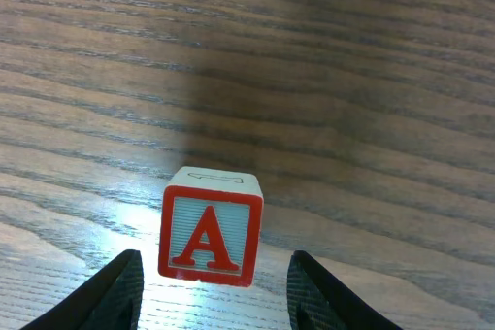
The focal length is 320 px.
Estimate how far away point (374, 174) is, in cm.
11.9
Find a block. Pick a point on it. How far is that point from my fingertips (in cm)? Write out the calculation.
Where the fingertips would meet: at (209, 266), depth ≈ 9.5 cm
Block: at (213, 203), depth ≈ 9.1 cm
Forward = object depth - fingertip depth = 9.1 - 9.5 = -0.4 cm
Right of the fingertips ≈ 0.1 cm
Down from the fingertips ≈ -2.0 cm
Straight-line distance = √(forward² + right² + down²) = √((-0.4)² + 0.1² + (-2.0)²) = 2.0 cm
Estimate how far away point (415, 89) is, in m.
0.113
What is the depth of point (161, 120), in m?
0.120
